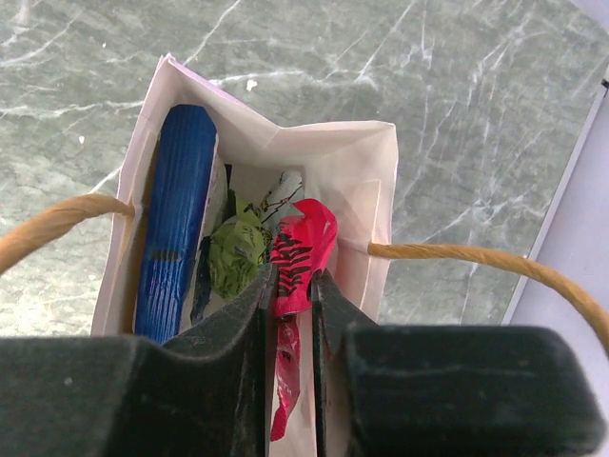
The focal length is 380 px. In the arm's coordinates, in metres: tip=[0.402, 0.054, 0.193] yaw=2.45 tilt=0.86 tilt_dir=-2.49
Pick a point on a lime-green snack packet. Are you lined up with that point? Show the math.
Lime-green snack packet: at (240, 242)
Spot straight below the gripper: (303, 268)
Error right in the picture: about -0.018 m
Error up in the picture: about 0.000 m
Picture right, in the arm's axes = (cos(yaw), sin(yaw)) = (cos(2.45), sin(2.45)) = (-0.770, 0.638)
Picture up, in the arm's axes = (-sin(yaw), cos(yaw)) = (-0.638, -0.770)
Move = error right * picture right + error up * picture up = -0.018 * (-0.770, 0.638) + 0.000 * (-0.638, -0.770) = (0.014, -0.011) m
Target = tip + move = (0.402, 0.054) + (0.014, -0.011) = (0.416, 0.043) m
Distance to move = sqrt(0.014^2 + (-0.011)^2) = 0.018 m
Lined up (within 0.02 m)? 0.018 < 0.02, so yes
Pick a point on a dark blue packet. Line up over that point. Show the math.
Dark blue packet: at (186, 145)
Spot straight below the gripper: (303, 268)
Error right in the picture: about -0.045 m
Error up in the picture: about 0.048 m
Picture right, in the arm's axes = (cos(yaw), sin(yaw)) = (cos(2.45), sin(2.45)) = (-0.770, 0.638)
Picture up, in the arm's axes = (-sin(yaw), cos(yaw)) = (-0.638, -0.770)
Move = error right * picture right + error up * picture up = -0.045 * (-0.770, 0.638) + 0.048 * (-0.638, -0.770) = (0.004, -0.066) m
Target = tip + move = (0.402, 0.054) + (0.004, -0.066) = (0.406, -0.012) m
Distance to move = sqrt(0.004^2 + (-0.066)^2) = 0.066 m
Lined up to begin with (within 0.02 m)? 0.066 >= 0.02, so no
